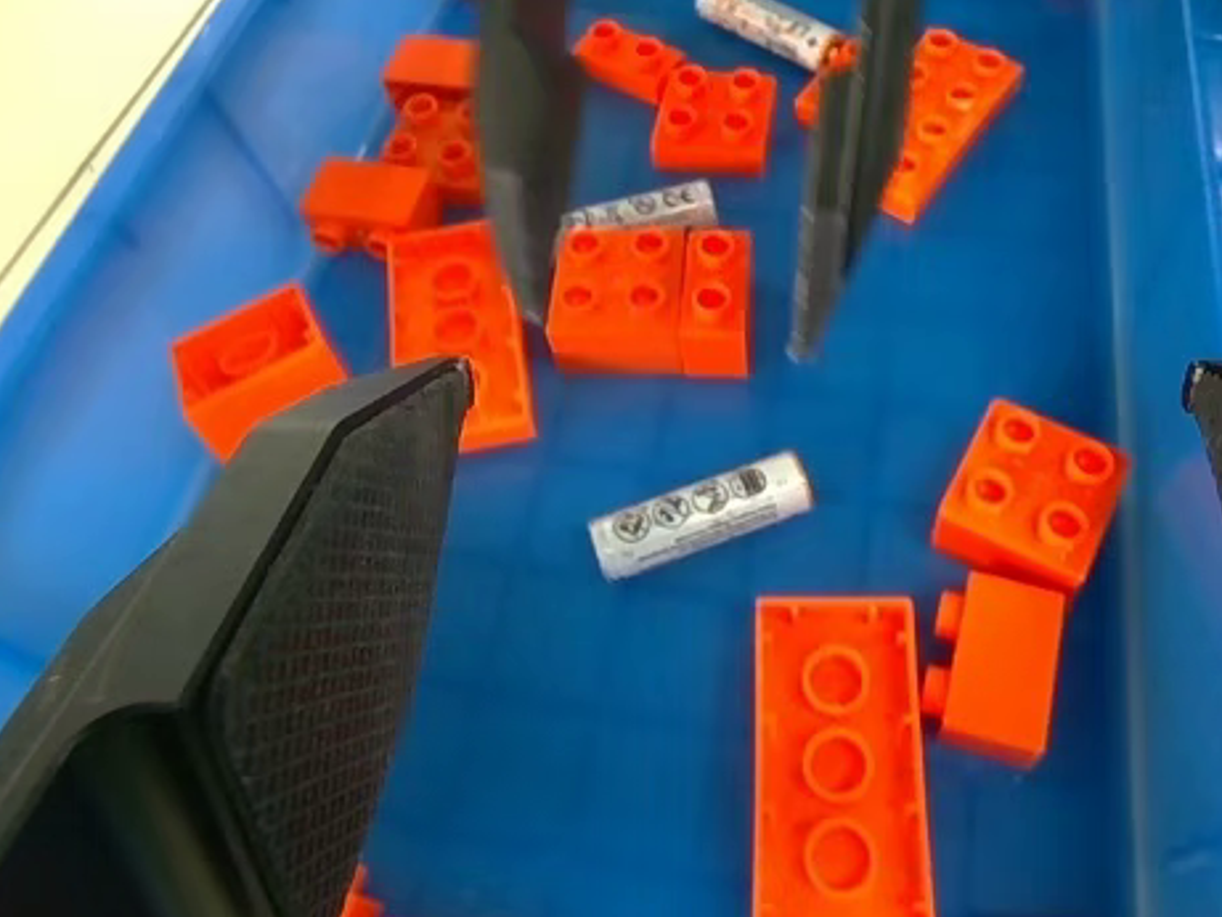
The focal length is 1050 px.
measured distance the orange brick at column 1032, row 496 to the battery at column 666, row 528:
7.1 centimetres
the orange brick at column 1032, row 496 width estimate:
2.9 centimetres
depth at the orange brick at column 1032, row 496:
19.8 centimetres
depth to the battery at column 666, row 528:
20.5 centimetres
